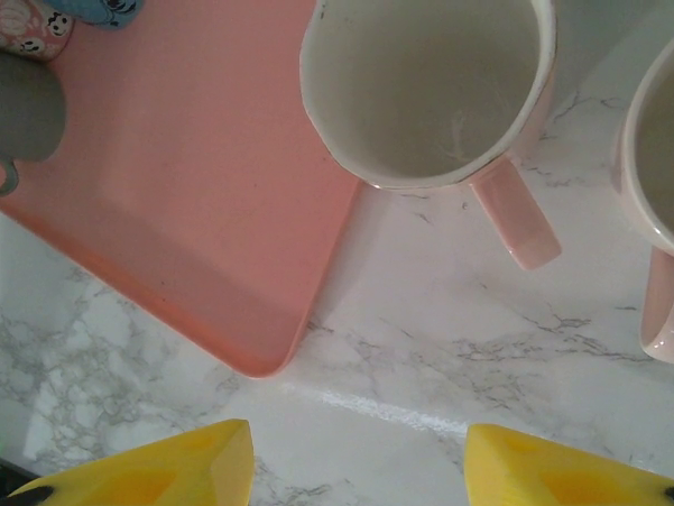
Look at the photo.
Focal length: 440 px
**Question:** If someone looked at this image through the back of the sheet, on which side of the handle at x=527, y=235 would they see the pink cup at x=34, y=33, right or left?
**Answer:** Right.

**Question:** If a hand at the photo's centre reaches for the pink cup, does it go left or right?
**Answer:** Left.

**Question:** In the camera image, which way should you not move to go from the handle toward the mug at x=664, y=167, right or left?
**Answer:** Left.

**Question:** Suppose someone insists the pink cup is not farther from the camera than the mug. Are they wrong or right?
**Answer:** Wrong.

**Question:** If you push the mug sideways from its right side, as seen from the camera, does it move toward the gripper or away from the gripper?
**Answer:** Toward the gripper.

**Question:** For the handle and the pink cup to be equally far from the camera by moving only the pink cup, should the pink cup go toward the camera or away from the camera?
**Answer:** Toward the camera.

